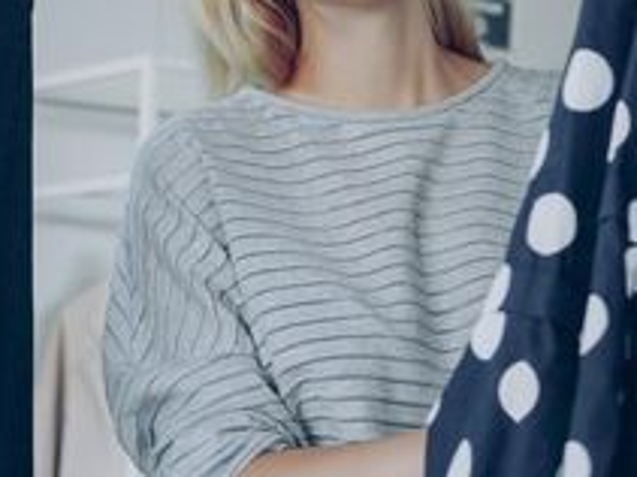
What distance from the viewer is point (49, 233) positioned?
475 cm

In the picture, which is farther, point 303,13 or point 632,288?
point 303,13

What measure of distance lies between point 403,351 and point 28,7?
0.58m

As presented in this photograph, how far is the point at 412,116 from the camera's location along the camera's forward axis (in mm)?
1909

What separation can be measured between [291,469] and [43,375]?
2736mm

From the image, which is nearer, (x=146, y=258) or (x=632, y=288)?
(x=632, y=288)

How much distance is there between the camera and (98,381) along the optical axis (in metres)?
4.26

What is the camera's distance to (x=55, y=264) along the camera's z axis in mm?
4767

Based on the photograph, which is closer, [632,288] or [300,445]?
[632,288]

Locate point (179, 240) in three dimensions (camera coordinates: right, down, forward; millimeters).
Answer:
(-107, 1, 1853)

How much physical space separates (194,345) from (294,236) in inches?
4.6

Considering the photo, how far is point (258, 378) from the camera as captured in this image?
1784 mm

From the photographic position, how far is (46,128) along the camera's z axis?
15.6 ft

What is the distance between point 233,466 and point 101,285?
2.78m

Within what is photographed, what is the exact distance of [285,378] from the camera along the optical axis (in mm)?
1803

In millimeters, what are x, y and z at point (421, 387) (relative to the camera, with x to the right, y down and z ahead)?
(76, 111, 1808)

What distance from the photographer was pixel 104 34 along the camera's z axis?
15.7 ft

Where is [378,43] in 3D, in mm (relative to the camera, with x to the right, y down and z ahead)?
(48, -156, 1923)

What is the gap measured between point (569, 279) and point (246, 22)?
68 cm

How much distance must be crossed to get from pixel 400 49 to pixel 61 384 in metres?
2.50

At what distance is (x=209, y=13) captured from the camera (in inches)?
79.2
